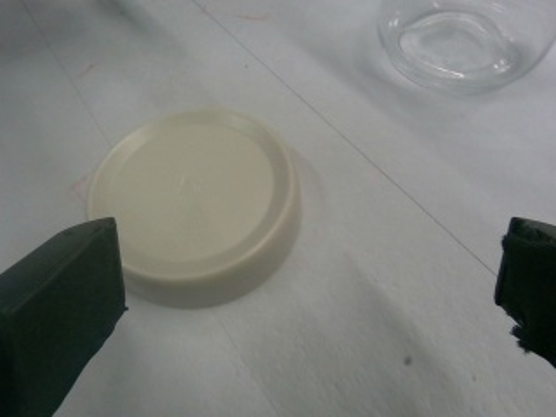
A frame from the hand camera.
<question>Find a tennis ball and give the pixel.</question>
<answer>I can't find the tennis ball in this picture.</answer>
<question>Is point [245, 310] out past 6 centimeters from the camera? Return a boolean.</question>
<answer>true</answer>
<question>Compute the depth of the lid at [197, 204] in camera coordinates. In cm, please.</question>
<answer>about 14.2 centimeters</answer>
